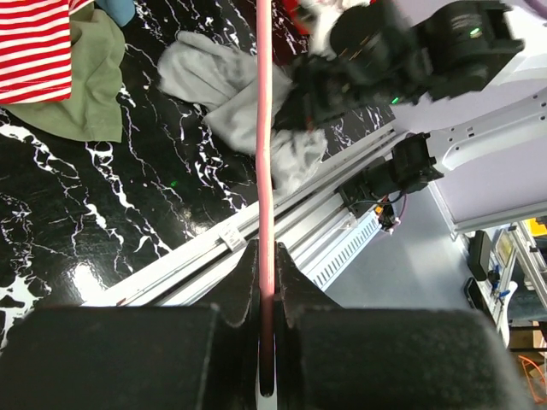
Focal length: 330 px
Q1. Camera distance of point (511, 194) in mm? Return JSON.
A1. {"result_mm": 796}

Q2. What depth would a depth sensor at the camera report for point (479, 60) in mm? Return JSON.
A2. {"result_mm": 314}

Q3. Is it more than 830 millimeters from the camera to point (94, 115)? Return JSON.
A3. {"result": false}

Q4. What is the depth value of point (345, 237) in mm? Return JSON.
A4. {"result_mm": 583}

